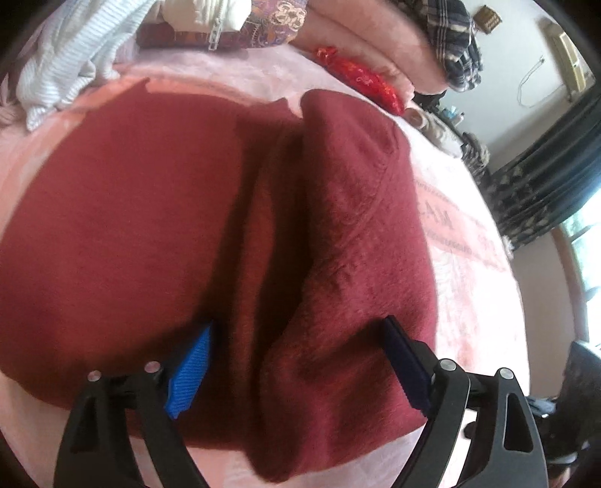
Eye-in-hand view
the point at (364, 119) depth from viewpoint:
152 mm
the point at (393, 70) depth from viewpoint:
482 mm
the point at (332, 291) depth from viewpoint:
97 mm
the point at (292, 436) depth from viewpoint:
79 mm
